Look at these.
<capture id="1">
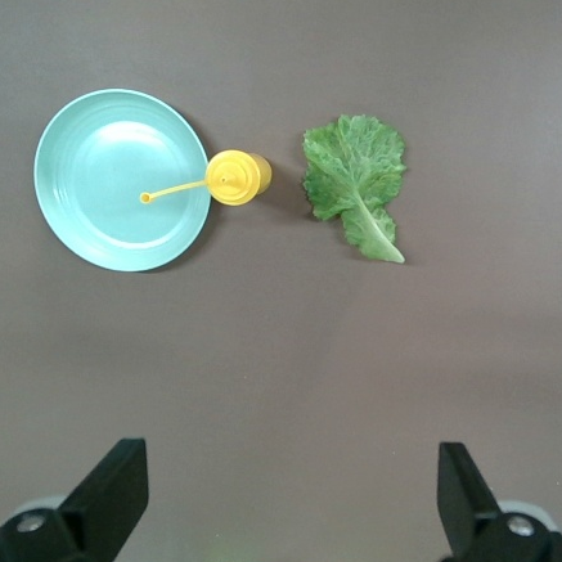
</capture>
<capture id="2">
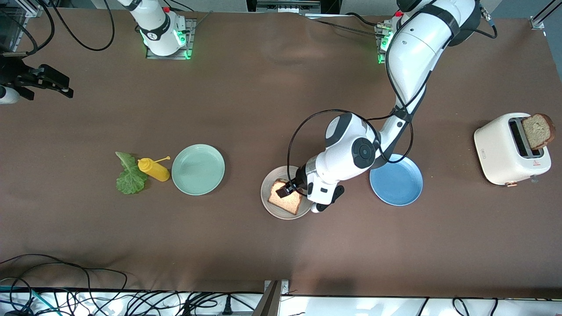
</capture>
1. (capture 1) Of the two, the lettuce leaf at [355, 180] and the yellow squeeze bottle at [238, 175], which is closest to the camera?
yellow squeeze bottle
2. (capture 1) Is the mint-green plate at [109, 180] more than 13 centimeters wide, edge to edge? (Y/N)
Y
